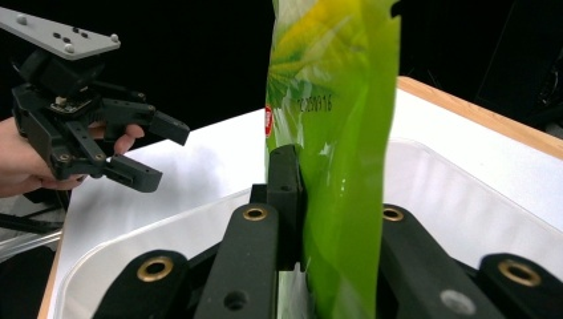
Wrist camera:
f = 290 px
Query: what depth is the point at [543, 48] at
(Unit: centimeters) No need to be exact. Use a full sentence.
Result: Relative to the camera, the point at [543, 48] sits at a depth of 107 centimeters.
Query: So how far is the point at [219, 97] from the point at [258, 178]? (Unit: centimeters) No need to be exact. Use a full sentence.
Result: The point at [219, 97] and the point at [258, 178] sit about 62 centimeters from each other.
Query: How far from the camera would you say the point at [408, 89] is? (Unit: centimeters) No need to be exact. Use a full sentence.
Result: The depth of the point at [408, 89] is 48 centimeters.
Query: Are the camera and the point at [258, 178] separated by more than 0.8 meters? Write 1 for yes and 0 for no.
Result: 0
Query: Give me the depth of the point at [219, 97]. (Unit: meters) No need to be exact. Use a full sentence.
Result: The point at [219, 97] lies at roughly 0.90 meters from the camera.
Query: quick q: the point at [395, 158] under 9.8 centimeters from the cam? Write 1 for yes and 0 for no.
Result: 0
